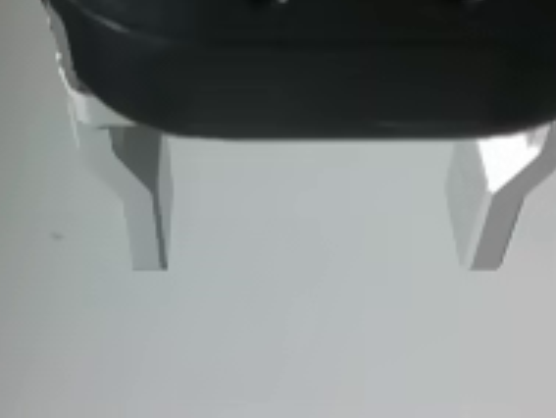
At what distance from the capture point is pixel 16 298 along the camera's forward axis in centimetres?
55.8

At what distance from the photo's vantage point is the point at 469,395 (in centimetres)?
41.8

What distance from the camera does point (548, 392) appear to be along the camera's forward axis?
1.330 feet

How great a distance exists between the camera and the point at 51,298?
0.55 meters

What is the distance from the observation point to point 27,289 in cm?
55.8

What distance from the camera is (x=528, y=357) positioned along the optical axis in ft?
1.37
